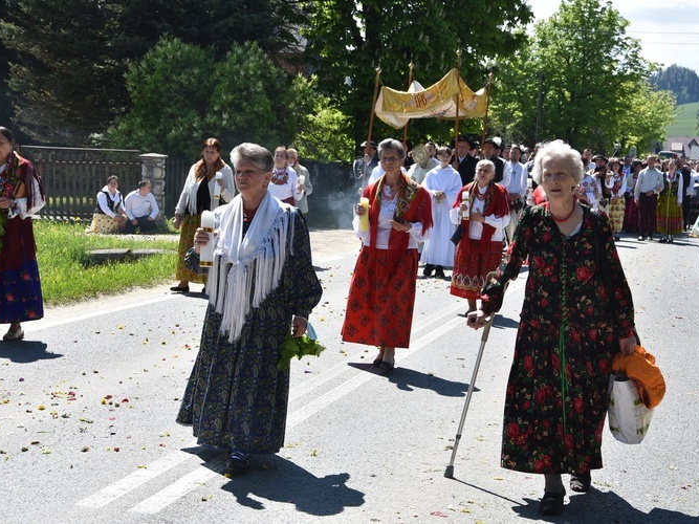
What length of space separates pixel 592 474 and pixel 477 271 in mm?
5917

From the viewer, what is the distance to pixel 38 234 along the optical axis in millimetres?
17815

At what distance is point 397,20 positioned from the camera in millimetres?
30781

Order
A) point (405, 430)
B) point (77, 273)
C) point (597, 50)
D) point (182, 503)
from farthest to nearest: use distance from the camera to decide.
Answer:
point (597, 50) → point (77, 273) → point (405, 430) → point (182, 503)

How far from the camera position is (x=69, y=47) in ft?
93.4

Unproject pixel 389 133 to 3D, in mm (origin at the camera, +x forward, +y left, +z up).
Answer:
(32812, -1243, 4006)

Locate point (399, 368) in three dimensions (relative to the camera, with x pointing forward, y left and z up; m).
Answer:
(9.31, -0.45, -0.94)

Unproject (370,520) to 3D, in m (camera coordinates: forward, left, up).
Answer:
(5.34, -0.11, -1.31)

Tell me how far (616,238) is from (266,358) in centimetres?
2186

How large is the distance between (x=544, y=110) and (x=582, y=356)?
2593 inches

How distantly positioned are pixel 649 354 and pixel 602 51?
6647 cm

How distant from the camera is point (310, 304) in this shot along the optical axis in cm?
609

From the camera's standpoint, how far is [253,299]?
6035 millimetres

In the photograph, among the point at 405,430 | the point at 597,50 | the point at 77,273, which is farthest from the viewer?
the point at 597,50

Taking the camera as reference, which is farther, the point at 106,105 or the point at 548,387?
the point at 106,105

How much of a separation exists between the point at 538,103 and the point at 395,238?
198 feet

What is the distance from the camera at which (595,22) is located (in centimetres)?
7080

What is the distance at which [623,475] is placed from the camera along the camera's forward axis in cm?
635

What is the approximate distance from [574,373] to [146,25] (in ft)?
80.4

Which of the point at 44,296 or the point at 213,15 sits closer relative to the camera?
the point at 44,296

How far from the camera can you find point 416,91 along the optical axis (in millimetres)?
19062

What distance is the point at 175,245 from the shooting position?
59.1 ft

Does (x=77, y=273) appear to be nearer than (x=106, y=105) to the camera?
Yes
